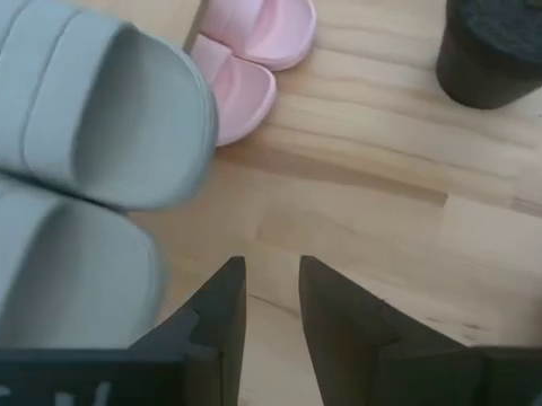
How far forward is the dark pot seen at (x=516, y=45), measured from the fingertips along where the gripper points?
182 millimetres
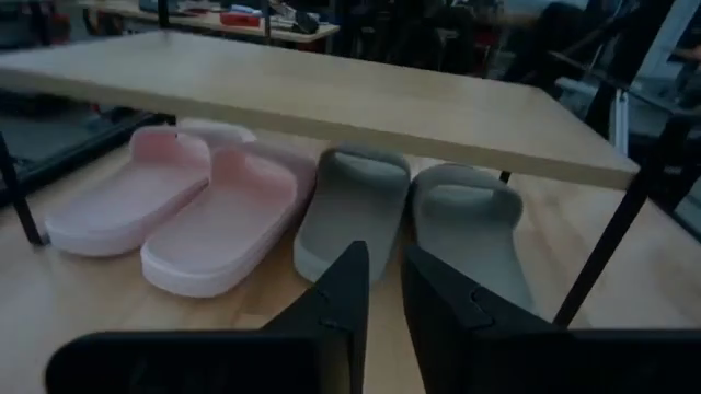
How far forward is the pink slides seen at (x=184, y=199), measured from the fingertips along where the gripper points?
217 millimetres
